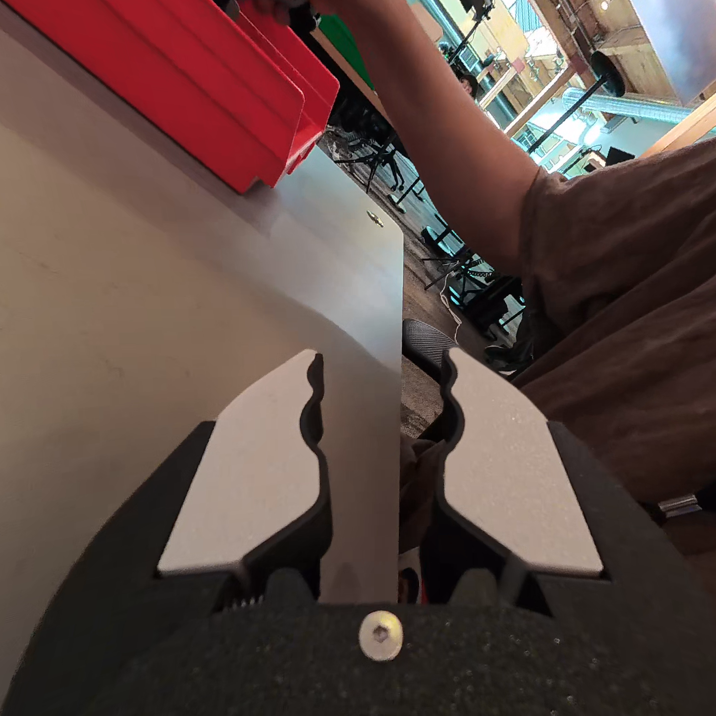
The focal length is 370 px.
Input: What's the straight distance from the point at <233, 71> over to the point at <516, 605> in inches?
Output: 14.2
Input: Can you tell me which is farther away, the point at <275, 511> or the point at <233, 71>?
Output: point at <233, 71>
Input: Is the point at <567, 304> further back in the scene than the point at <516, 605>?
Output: yes
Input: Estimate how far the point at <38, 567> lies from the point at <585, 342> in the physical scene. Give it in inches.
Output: 14.9
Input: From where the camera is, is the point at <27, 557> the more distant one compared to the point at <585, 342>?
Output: no
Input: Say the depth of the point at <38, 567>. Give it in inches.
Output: 4.8
